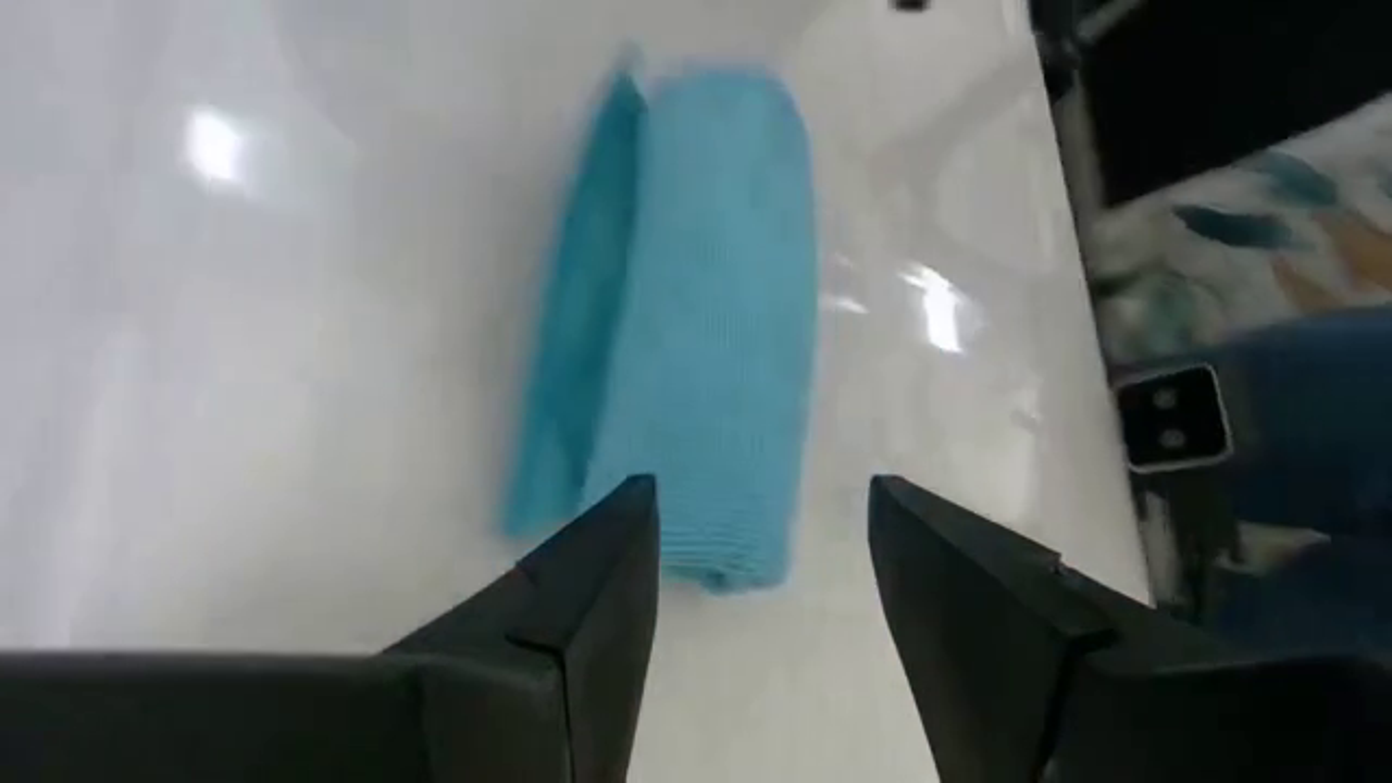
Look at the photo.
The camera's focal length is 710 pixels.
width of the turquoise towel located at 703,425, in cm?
5.5
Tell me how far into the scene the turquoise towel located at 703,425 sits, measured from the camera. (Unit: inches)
6.7
